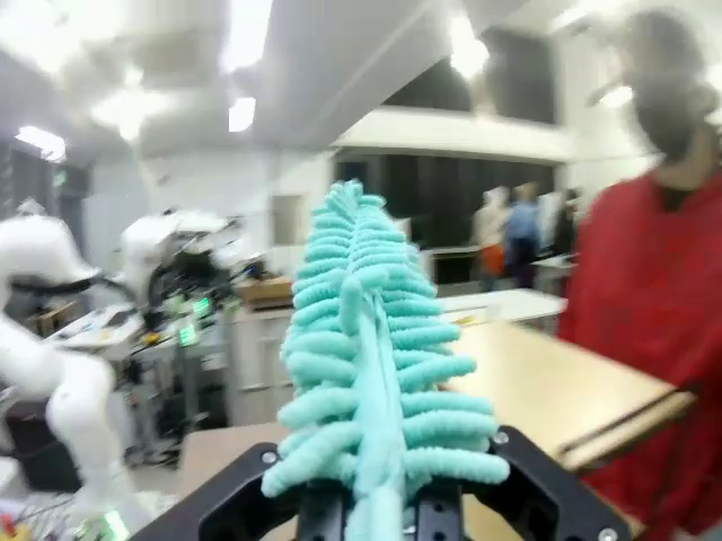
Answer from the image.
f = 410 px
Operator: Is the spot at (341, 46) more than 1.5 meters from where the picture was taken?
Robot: yes
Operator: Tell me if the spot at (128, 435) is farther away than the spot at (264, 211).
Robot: no
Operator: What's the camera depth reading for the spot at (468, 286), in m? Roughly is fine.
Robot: 6.9
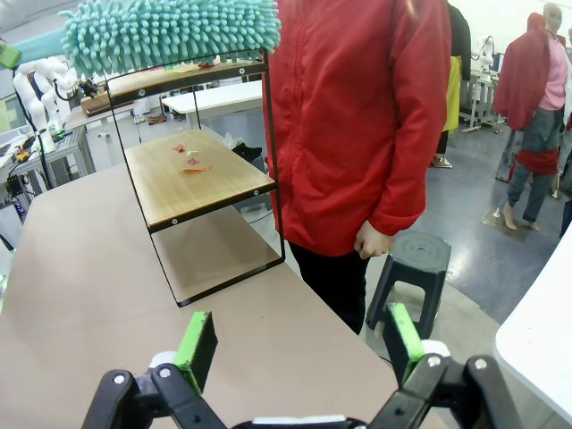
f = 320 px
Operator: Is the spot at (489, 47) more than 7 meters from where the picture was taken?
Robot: no
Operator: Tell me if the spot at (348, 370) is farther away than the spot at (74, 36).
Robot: yes
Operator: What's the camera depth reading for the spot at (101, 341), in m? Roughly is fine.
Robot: 0.4
